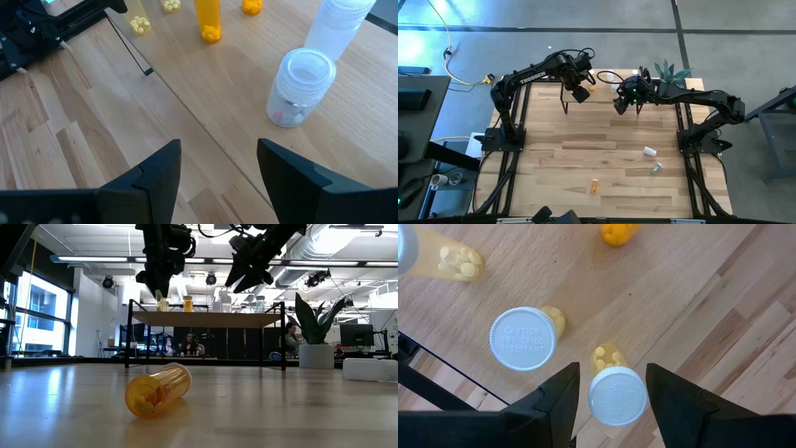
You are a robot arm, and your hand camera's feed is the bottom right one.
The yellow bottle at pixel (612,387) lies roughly 1.0 inches from the fingertips.
